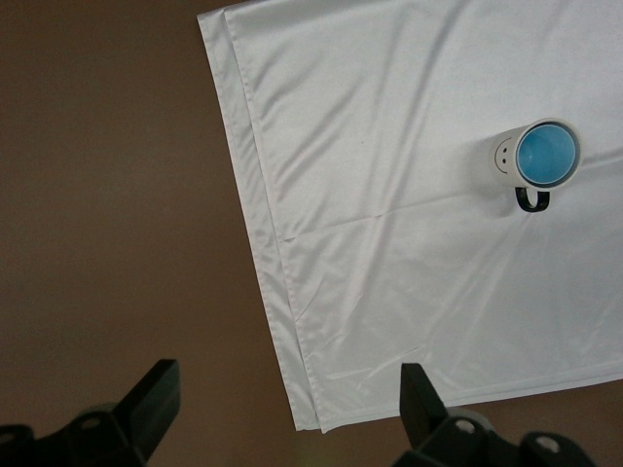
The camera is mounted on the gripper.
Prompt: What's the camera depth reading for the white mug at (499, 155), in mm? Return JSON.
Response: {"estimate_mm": 536}

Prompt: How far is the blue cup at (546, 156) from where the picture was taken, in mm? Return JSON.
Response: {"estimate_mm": 537}

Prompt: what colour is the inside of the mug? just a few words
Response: light blue

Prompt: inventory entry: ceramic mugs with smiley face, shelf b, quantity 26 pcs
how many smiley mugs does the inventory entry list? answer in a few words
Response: 26 pcs

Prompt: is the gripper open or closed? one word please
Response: open

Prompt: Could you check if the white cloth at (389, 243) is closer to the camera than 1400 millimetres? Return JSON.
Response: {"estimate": true}

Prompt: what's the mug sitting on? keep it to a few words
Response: a white cloth

